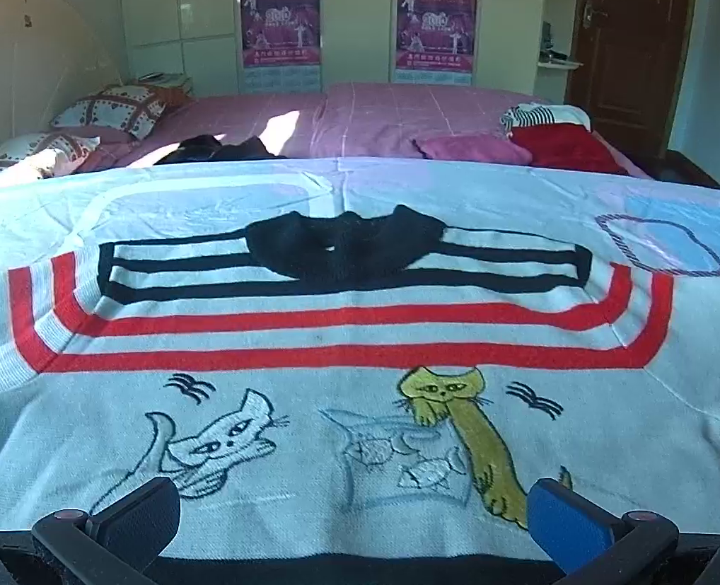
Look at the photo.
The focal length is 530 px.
(1) From this vantage point, how far off is the spot at pixel (167,83)?
Solution: About 2.35 m
(2) I want the one farther from the camera, the spot at pixel (588,3) or the small white sweater at (340,362).
Solution: The spot at pixel (588,3)
(3) What's the range from the camera to the spot at pixel (281,130)?
Solution: About 1.65 m
(4) Could you figure out which of the spot at pixel (624,149) and the spot at pixel (41,32) is farther away?
Solution: The spot at pixel (624,149)
(5) From the camera's point of view, is the spot at pixel (342,339) more than 0.2 m away? Return a boolean.
Solution: True
(6) From the camera, how far is the spot at pixel (151,150)?
Solution: About 1.53 m
